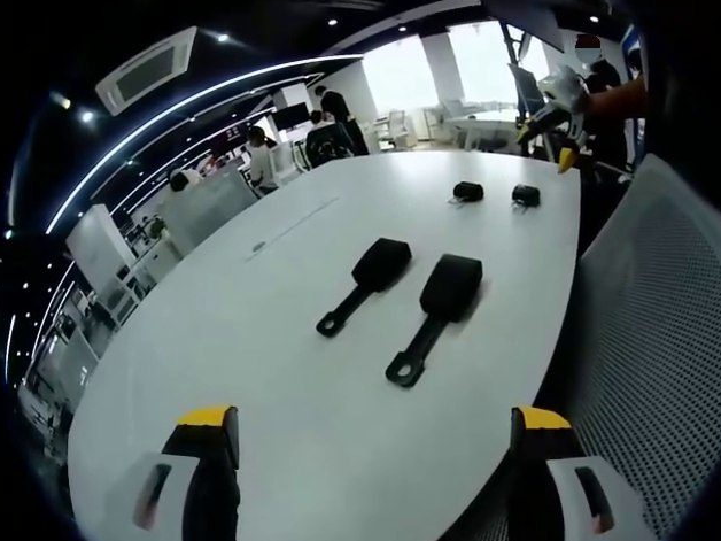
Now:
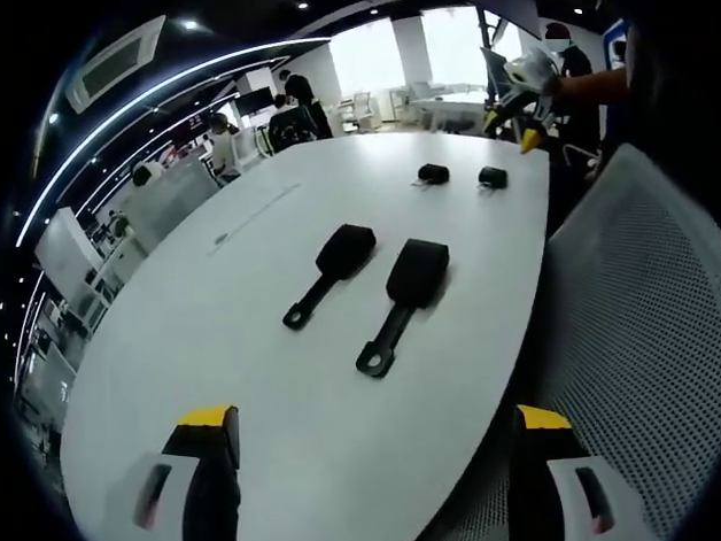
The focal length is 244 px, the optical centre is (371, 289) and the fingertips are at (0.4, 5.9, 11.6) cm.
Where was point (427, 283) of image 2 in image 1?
[461, 297]
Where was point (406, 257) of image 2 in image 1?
[441, 272]
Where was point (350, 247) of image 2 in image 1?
[386, 260]
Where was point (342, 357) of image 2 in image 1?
[372, 366]
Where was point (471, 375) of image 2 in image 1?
[499, 388]
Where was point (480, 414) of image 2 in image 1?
[502, 424]
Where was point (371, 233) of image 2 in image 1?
[407, 247]
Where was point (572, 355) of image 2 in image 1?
[601, 372]
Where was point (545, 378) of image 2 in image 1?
[572, 393]
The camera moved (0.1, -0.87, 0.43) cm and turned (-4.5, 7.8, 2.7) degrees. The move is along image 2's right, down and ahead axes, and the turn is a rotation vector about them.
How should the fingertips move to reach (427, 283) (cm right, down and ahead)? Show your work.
Same point in image 1: (461, 297)
Lens distortion: small
Without the rotation = (461, 297) rotated by (4.5, -7.8, -2.7) degrees = (425, 275)
Parallax in y = 275 - 283 = -8 px, too small to triangulate
Depth ≈ 23.6 cm
Right of the camera = (x - centre x) · depth / focal length = (427 - 371) · 23.6 / 244 = 5.4 cm
Down from the camera = (y - centre y) · depth / focal length = (283 - 289) · 23.6 / 244 = -0.6 cm
Offset = (right, down, depth) - fingertips = (5.4, -0.6, 23.6) - (0.4, 5.9, 11.6) = (5.0, -6.5, 12.0) cm
Between the fingers? no
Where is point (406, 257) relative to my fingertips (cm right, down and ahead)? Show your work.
Same point in image 1: (441, 272)
Lens distortion: small
Without the rotation = (441, 272) rotated by (4.5, -7.8, -2.7) degrees = (405, 251)
Parallax in y = 251 - 257 = -6 px, too small to triangulate
Depth ≈ 25.6 cm
Right of the camera = (x - centre x) · depth / focal length = (406 - 371) · 25.6 / 244 = 3.7 cm
Down from the camera = (y - centre y) · depth / focal length = (257 - 289) · 25.6 / 244 = -3.4 cm
Offset = (right, down, depth) - fingertips = (3.7, -3.4, 25.6) - (0.4, 5.9, 11.6) = (3.3, -9.3, 14.0) cm
Between the fingers? no
